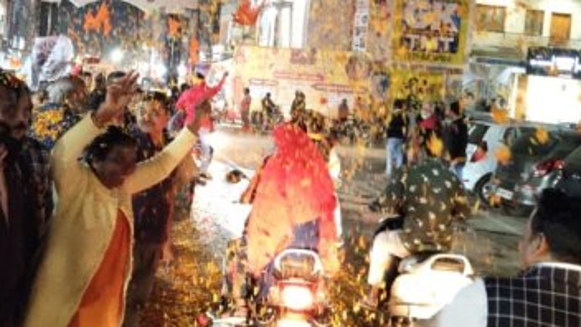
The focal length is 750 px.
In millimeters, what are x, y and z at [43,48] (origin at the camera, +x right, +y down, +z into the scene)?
(-3986, -1849, 11768)

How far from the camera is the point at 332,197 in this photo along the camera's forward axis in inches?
250

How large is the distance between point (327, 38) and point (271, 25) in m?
5.24

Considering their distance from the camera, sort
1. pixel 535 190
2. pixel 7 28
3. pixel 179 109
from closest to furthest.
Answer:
1. pixel 179 109
2. pixel 535 190
3. pixel 7 28

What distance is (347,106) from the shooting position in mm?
31296

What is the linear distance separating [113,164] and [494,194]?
11.8 meters

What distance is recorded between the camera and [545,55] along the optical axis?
1172 inches

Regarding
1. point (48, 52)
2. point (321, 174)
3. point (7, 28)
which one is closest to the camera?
point (321, 174)

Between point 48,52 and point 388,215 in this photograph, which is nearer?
point 388,215

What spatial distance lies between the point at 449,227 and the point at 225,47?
34763 millimetres

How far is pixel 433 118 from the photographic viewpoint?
17035 mm

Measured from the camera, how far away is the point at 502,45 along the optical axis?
38459mm

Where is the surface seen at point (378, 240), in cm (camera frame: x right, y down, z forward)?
(74, 64, 662)

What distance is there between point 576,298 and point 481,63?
116 ft

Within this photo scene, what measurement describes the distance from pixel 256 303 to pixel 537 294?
3.61 meters

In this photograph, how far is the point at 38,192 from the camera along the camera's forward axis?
4.07 m

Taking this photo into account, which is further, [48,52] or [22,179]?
[48,52]

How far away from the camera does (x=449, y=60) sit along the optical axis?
118 feet

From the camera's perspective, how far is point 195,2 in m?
33.2

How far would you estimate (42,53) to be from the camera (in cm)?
1180

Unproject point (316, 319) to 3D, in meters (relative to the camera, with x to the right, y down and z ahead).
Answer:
(0.18, 1.15, 5.75)

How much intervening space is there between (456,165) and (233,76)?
17.7 meters

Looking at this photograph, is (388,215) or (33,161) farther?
(388,215)
